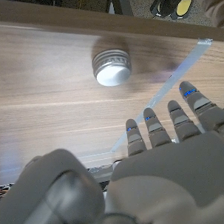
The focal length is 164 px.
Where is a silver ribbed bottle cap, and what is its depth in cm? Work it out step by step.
Position in the image: (111, 68)
Endpoints: (108, 49), (115, 86)
Span in pixels = √((115 - 108)² + (86 - 49)²) = 38 px
Physical span ≈ 3.6 cm
Distance = focal length × physical span / span in pixels = 164 × 3.6 / 38 = 15.5 cm
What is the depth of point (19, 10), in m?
0.119
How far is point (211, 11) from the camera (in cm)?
81.5
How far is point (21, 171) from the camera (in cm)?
50.8
